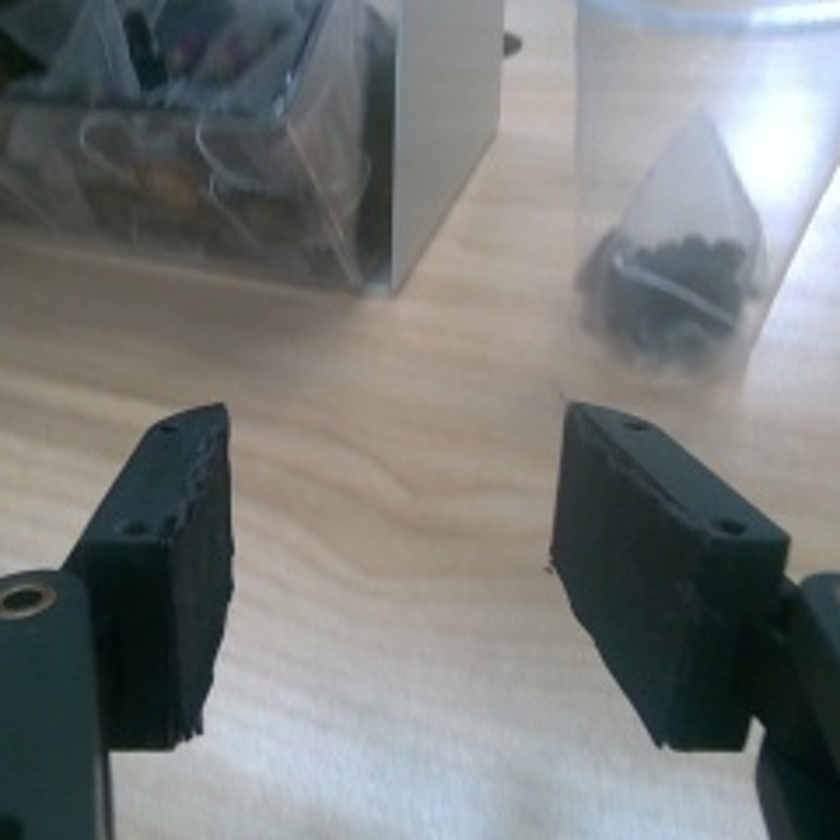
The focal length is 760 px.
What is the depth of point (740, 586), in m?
0.069
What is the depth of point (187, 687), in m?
0.075
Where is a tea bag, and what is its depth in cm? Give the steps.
Pixel: (673, 267)
Opposite edges: (624, 352), (740, 185)
Span in pixels = sqrt((740 - 624)**2 + (352 - 185)**2) = 203 px
Physical span ~ 5.1 cm
Depth = focal length * physical span / span in pixels = 760 * 5.1 / 203 = 19.1 cm
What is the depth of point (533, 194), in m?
0.277
